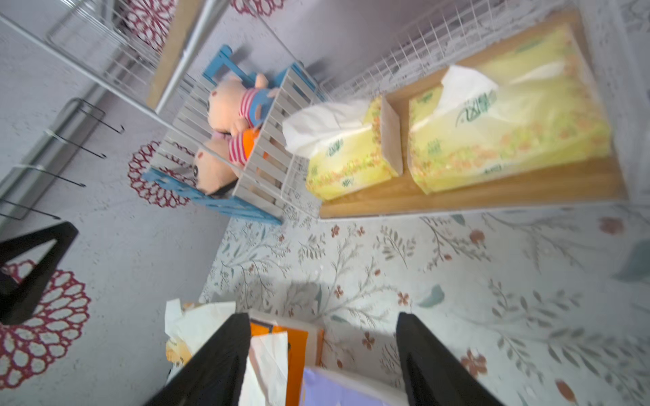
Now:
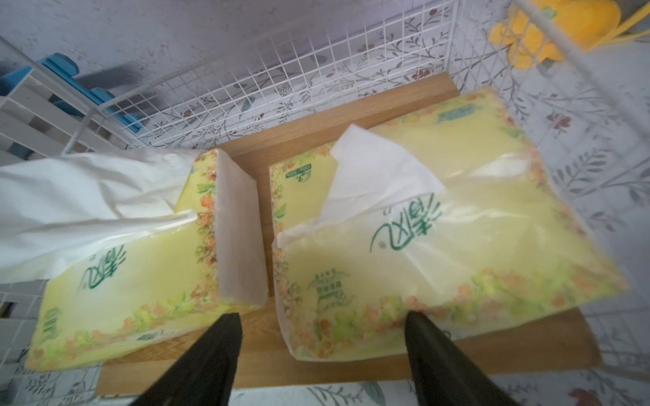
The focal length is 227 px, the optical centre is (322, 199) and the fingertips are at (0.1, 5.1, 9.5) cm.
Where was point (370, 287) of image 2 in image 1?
[454, 144]
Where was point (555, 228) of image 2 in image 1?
[566, 97]
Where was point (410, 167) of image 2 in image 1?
[480, 79]
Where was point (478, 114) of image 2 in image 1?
[543, 44]
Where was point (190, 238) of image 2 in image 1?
[369, 134]
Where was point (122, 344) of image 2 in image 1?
[337, 185]
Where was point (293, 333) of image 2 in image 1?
[415, 164]
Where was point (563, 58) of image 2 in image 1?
out of view
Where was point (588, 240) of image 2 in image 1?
[590, 100]
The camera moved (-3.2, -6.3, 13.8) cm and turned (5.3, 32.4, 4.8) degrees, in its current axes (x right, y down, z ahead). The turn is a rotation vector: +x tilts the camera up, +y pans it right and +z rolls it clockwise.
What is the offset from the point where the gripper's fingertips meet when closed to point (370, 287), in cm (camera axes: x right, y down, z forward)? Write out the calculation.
In image 1: (454, 144)
Lens distortion: small, but non-square pixels can throw off triangulation
Depth ≈ 8.9 cm
Right of the camera ≈ 1.9 cm
Down from the camera ≈ 3.2 cm
From the fingertips = (right, down, depth) - fingertips = (1.9, 3.2, 8.9) - (0.1, 5.1, 9.5) = (1.8, -1.9, -0.6) cm
Between the fingers? no
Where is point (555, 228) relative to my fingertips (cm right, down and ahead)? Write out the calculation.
In image 1: (566, 97)
Lens distortion: small
Corrected for the turn = (566, 97) rotated by (-5.3, -32.4, -4.8) degrees = (373, 137)
Parallax in x = 373 - 555 = -182 px
Pixels from centre = 373 - 322 = 51 px
Depth = (focal length · move right - pixels from centre · move ahead) / parallax = (227 · (-3.2) - 51 · 13.8) / (-182) = (-726.4 - 703.8) / (-182) = -1430.2 / (-182) = 7.9 cm
Right of the camera = (x - centre x) · depth / focal length = (555 - 322) · 7.9 / 227 = 8.1 cm
Down from the camera = (y - centre y) · depth / focal length = (228 - 199) · 7.9 / 227 = 1.0 cm
From the fingertips = (right, down, depth) - fingertips = (8.1, 1.0, 7.9) - (0.1, 5.1, 9.5) = (8.0, -4.1, -1.6) cm
Between the fingers? no
